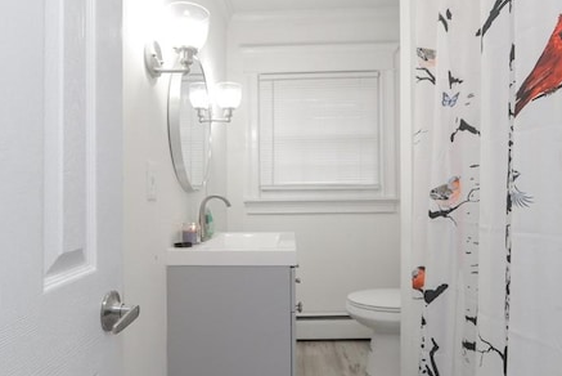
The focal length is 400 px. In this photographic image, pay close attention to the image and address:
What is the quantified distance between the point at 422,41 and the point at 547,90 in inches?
34.6

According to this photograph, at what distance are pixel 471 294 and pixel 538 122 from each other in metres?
0.66

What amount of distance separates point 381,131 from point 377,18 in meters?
0.88

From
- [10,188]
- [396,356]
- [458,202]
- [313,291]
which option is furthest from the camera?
[313,291]

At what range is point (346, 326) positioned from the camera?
3108 mm

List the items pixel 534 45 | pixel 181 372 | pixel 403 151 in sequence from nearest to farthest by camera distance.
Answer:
pixel 534 45 < pixel 181 372 < pixel 403 151

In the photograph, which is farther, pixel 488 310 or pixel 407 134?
pixel 407 134

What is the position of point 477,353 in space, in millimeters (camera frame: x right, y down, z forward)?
(518, 434, 1084)

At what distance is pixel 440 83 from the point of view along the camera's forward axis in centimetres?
141

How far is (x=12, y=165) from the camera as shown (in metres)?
0.46

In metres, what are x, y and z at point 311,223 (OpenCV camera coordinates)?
(0.24, 0.27, 3.17)

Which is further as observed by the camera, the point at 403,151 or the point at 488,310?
the point at 403,151

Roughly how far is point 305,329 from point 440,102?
2.20m

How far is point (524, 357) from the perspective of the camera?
2.81ft

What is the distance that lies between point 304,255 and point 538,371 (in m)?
2.34

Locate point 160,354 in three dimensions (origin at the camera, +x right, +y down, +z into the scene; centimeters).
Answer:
(-46, 63, 155)

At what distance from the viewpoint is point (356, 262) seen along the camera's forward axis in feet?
10.3

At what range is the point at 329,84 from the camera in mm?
3172

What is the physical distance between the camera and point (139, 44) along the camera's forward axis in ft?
4.52

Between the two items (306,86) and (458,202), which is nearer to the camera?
(458,202)

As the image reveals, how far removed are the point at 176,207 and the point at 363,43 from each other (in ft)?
6.98

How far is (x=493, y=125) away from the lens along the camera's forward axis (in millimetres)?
1027

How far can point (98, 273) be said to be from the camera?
677 mm
